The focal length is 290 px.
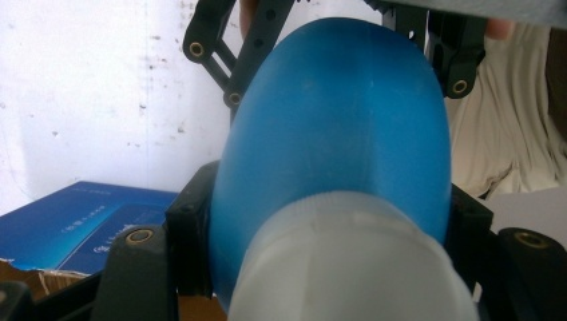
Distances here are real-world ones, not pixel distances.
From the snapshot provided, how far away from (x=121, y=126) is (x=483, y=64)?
0.491 metres

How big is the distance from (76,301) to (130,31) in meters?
0.323

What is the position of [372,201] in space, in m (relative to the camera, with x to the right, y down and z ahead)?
(0.019, 0.009, 0.063)

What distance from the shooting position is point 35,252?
22.9 centimetres

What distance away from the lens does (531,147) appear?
0.397 m

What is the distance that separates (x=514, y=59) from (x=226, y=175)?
45.5cm

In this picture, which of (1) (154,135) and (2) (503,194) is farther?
(2) (503,194)

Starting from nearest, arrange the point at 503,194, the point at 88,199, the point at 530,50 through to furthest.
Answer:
1. the point at 88,199
2. the point at 530,50
3. the point at 503,194

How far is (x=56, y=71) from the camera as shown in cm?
32.9

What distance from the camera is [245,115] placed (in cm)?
8.0

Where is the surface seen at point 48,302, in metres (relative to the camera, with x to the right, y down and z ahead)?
(-0.052, 0.031, 0.064)

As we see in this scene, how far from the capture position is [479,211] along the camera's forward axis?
79mm

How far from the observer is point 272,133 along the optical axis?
0.074m

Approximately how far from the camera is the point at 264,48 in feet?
0.472

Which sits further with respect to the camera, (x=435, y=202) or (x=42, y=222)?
(x=42, y=222)

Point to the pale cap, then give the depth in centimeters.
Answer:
[348,262], 5.2 centimeters

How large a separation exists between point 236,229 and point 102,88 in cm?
34.0

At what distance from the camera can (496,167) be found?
42.1 cm
